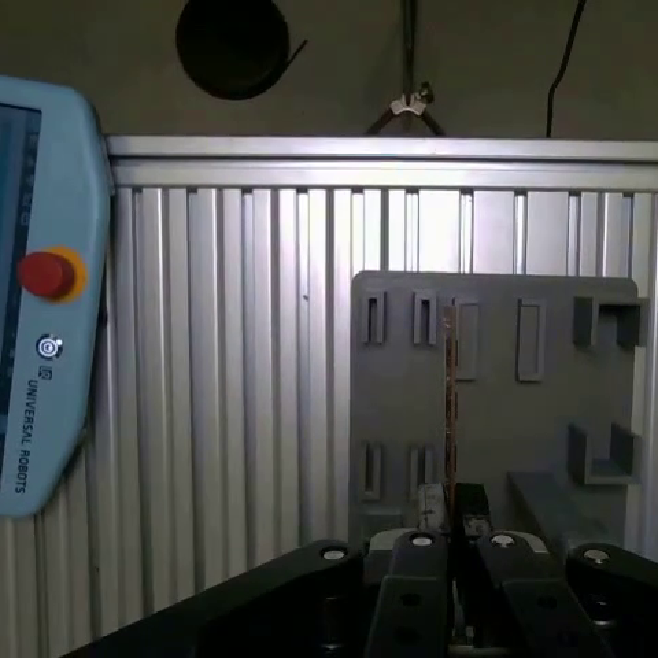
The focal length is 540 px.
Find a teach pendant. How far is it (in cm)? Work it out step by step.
Location: (18, 288)
Endpoints: (38, 81), (38, 510)
Size in the image = 510 − 81 = 429 px
Physical size ≈ 28.7 cm
Depth = focal length × physical size ÷ size in the image = 540 × 28.7 ÷ 429 = 36.1 cm
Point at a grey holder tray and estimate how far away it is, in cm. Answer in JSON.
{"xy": [513, 410], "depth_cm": 39.3}
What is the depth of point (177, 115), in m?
1.180
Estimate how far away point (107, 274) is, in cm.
38.9
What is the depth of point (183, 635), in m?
0.084
